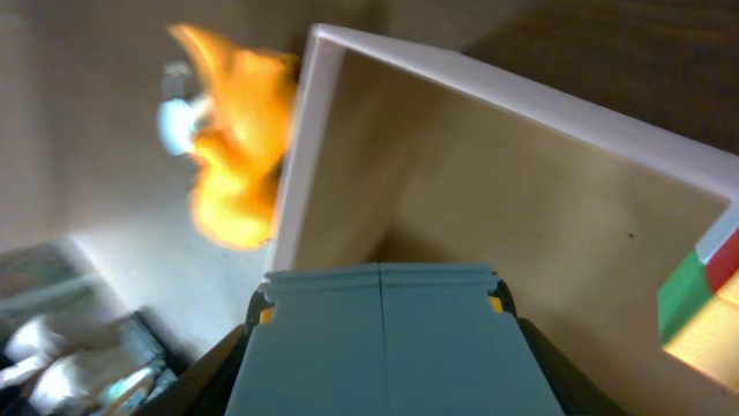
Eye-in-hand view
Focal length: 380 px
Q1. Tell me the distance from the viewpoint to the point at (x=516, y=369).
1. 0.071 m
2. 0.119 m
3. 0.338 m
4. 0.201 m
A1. 1

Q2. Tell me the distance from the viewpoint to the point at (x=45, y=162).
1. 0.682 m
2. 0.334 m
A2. 1

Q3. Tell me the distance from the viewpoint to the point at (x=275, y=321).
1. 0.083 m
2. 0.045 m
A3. 1

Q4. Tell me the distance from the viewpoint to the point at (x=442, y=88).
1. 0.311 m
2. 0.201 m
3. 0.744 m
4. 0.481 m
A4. 2

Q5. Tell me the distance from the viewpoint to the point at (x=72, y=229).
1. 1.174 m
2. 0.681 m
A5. 2

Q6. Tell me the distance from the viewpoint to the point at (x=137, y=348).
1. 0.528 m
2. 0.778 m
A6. 1

